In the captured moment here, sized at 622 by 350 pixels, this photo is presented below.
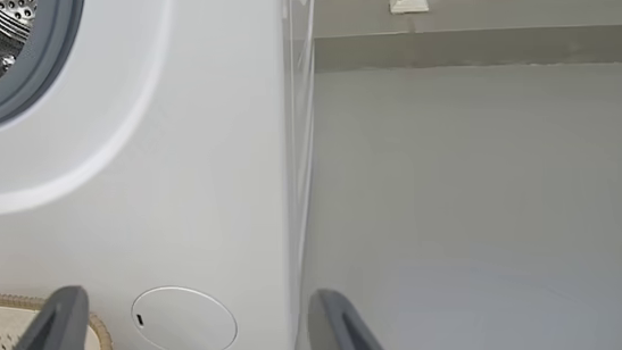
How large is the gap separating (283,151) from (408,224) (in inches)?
15.74

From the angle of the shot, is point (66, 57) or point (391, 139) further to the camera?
point (391, 139)

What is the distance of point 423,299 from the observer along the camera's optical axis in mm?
667

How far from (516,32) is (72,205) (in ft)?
3.007

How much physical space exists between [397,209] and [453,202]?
7.4 centimetres

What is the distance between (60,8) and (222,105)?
12.8cm

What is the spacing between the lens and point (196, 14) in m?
0.354

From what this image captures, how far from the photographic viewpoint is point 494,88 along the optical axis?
3.541 ft

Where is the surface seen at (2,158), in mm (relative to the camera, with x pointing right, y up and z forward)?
(-260, 16, 441)

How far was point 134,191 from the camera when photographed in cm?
43.6

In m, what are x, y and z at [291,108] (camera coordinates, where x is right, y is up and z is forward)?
(-0.016, 0.047, 0.417)

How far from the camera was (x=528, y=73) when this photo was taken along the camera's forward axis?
3.672 feet

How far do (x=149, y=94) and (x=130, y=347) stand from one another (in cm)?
29.9

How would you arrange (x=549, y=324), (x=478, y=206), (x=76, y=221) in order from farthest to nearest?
(x=478, y=206) > (x=549, y=324) > (x=76, y=221)

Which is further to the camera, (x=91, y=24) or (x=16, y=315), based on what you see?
(x=16, y=315)

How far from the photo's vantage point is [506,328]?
636 millimetres

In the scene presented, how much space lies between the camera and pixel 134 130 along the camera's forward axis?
15.85 inches

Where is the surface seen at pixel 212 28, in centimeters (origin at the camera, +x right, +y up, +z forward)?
(-6.3, 9.2, 35.9)

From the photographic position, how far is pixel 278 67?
374 mm

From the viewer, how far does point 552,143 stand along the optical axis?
925mm

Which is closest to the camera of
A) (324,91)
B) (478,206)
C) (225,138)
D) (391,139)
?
(225,138)

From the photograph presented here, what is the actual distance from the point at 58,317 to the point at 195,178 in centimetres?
34.9

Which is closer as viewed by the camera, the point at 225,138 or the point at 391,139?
the point at 225,138
